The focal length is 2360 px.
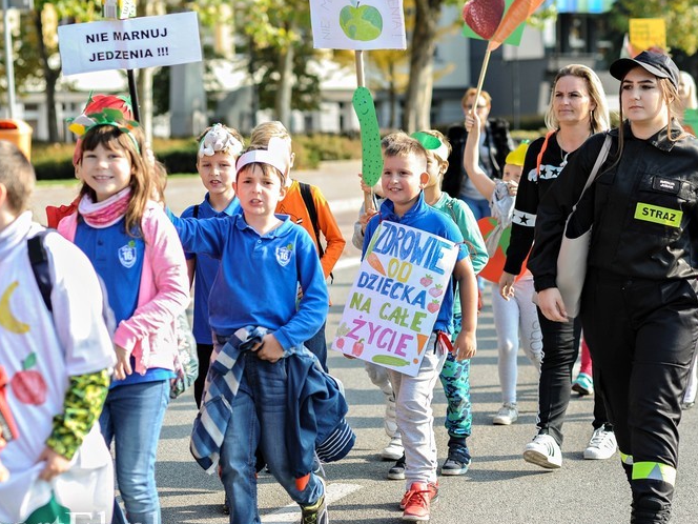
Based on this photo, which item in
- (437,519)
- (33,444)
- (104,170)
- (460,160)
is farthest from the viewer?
(460,160)

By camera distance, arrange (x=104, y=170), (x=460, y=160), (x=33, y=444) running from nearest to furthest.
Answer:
(x=33, y=444)
(x=104, y=170)
(x=460, y=160)

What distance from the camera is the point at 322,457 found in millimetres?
10530

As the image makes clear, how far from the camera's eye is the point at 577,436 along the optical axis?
45.9 feet

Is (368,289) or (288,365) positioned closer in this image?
(288,365)

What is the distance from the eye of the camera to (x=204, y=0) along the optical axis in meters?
51.4

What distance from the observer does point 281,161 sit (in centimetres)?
986

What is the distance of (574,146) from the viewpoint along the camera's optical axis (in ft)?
40.8

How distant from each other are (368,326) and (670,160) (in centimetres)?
241

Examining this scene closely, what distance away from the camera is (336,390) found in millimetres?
9991

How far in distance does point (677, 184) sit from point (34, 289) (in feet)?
10.5

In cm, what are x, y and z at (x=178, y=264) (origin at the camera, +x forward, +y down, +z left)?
(870, 1, 63)

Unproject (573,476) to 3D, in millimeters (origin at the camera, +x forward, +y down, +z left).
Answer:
(12328, 1120, -1175)

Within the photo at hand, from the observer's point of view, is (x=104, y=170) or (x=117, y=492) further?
(x=117, y=492)

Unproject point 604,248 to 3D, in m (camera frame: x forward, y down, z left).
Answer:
(9.58, -0.05, -1.04)

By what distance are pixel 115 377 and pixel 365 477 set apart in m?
4.24

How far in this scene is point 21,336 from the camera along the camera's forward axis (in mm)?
7085

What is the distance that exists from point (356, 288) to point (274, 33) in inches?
1674

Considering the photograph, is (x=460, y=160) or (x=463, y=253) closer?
(x=463, y=253)

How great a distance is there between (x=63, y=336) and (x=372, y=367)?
4634 mm

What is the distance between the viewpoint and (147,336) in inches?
334

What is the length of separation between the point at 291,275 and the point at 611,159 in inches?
54.8

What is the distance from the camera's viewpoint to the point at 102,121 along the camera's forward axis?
29.1 feet
